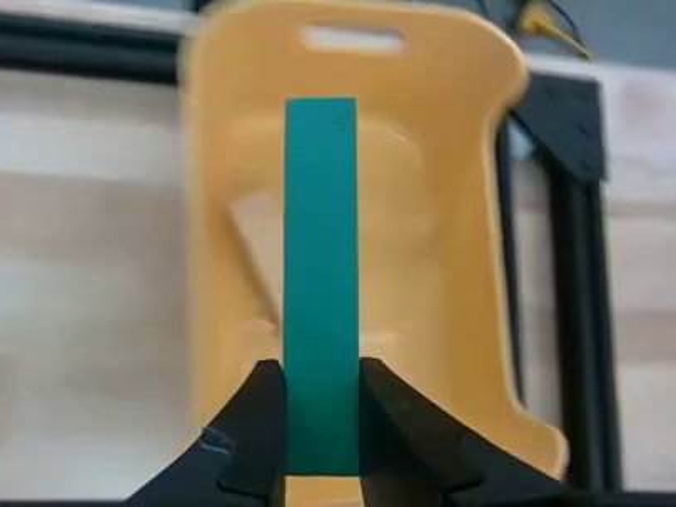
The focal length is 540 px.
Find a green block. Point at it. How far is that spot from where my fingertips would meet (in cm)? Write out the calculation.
Where the fingertips would meet: pixel (330, 391), depth ≈ 10.9 cm
Green block: pixel (321, 309), depth ≈ 10.0 cm
Ahead = object depth - fingertip depth = 10.0 - 10.9 = -0.9 cm
Right of the fingertips ≈ -0.2 cm
Down from the fingertips ≈ -1.7 cm
Straight-line distance = sqrt(ahead^2 + right^2 + down^2) = sqrt((-0.9)^2 + (-0.2)^2 + (-1.7)^2) = 1.9 cm
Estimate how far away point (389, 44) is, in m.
0.24
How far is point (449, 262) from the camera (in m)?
0.28
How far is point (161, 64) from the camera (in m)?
0.27
